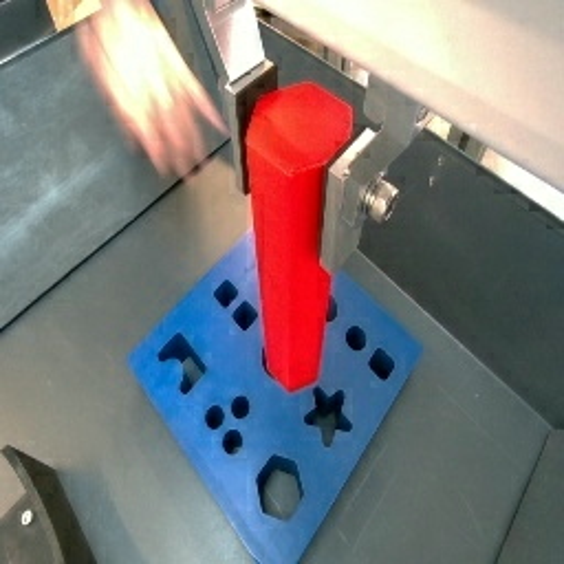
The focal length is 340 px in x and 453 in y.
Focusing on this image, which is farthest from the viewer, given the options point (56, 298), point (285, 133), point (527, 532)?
point (56, 298)

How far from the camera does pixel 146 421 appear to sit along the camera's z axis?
1.267 ft

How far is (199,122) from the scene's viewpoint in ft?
1.872

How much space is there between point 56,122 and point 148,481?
324mm

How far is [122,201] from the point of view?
0.505 metres

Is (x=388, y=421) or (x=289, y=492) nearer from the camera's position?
(x=289, y=492)

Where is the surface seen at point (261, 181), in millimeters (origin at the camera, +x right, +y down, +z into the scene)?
(-5, -28, 129)

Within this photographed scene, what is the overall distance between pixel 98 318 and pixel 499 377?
49.9 cm

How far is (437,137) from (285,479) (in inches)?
11.78

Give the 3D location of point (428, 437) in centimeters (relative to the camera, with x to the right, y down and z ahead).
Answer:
(16.7, 12.8, 37.4)

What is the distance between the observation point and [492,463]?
36.1cm

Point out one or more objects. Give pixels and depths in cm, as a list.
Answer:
- block (210, 353): 36.6 cm

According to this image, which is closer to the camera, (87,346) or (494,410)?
(494,410)

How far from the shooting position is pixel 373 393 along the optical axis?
1.136ft

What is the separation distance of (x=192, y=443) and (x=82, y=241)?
11.40 inches

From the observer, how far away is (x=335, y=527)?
1.111 ft

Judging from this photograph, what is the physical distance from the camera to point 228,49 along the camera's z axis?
12.0 centimetres

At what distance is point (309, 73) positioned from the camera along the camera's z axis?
399mm
